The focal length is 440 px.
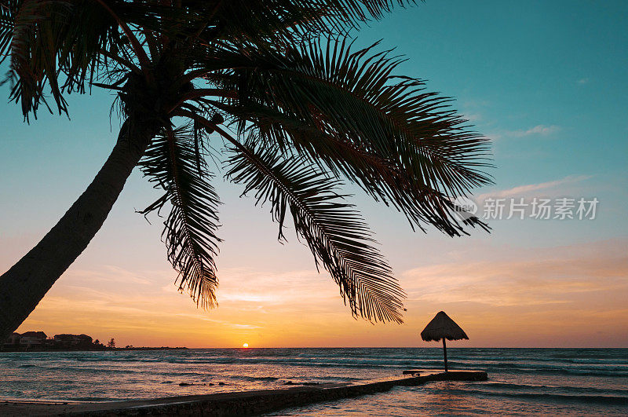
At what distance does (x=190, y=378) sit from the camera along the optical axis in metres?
24.3

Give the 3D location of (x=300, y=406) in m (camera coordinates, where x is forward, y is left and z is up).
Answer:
(10.09, 0.31, -4.51)

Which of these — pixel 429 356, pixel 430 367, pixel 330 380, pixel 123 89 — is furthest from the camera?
pixel 429 356

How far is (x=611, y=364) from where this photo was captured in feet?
124

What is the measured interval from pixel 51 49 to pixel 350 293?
2898 millimetres

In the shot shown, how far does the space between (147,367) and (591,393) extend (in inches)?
1205

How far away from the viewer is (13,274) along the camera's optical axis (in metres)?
2.39

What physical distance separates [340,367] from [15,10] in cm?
3823

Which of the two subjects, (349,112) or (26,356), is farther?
(26,356)

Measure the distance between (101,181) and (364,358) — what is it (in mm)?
53388

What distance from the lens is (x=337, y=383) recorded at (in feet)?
42.5

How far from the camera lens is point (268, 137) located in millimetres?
4121

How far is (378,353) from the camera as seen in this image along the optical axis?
67125 mm

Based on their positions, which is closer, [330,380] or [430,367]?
[330,380]

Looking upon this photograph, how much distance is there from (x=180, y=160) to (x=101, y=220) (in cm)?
199

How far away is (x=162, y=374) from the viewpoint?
2748 cm

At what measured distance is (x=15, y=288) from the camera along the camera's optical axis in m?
2.35

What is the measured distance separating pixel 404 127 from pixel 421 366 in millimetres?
38872

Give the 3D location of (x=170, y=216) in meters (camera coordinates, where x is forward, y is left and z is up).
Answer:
(4.92, 1.59, -0.09)

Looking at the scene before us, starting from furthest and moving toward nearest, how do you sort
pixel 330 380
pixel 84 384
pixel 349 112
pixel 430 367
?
pixel 430 367
pixel 330 380
pixel 84 384
pixel 349 112

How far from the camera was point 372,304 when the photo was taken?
4.05 m

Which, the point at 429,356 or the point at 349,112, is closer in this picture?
the point at 349,112

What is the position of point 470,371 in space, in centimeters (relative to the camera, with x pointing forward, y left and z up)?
(1869, -661, -689)
